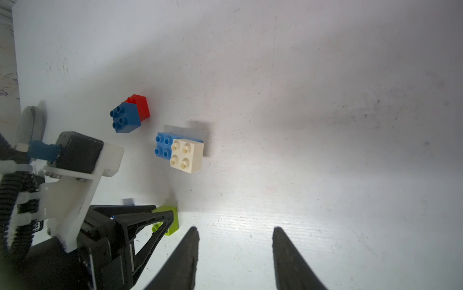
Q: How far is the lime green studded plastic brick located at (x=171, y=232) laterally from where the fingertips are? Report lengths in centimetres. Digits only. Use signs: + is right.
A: -8.8
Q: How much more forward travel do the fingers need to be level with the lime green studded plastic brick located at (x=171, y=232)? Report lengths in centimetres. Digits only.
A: 9.4
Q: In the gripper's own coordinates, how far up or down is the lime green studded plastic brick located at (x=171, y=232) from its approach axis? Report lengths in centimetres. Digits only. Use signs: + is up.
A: -12.2
